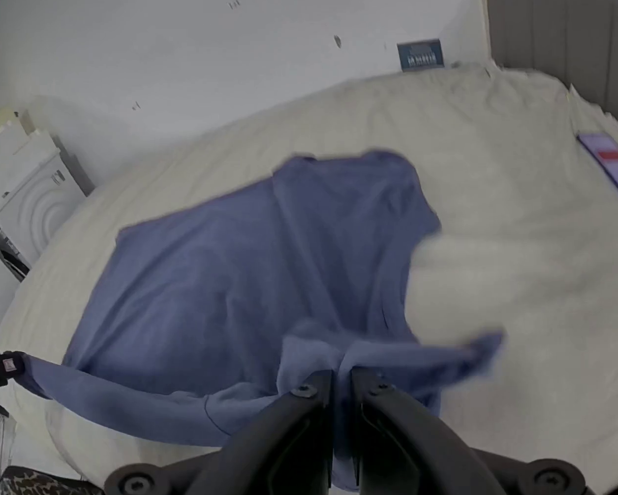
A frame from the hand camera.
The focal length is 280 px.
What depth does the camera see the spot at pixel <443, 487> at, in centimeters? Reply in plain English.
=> The z-distance from the camera to the spot at pixel <443, 487> is 3.8 cm.
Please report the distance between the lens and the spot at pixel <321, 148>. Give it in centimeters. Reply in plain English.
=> Along the camera's viewing axis, the spot at pixel <321, 148> is 53.6 cm out.
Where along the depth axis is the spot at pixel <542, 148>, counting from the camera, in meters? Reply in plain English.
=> Relative to the camera, the spot at pixel <542, 148> sits at a depth of 0.318 m.
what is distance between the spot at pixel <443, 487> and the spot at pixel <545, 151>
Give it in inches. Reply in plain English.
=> Straight-line distance, the spot at pixel <443, 487> to the spot at pixel <545, 151>: 19.0 in.
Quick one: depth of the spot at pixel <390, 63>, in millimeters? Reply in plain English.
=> The depth of the spot at pixel <390, 63> is 915 mm.
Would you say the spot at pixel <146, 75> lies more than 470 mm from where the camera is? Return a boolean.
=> true
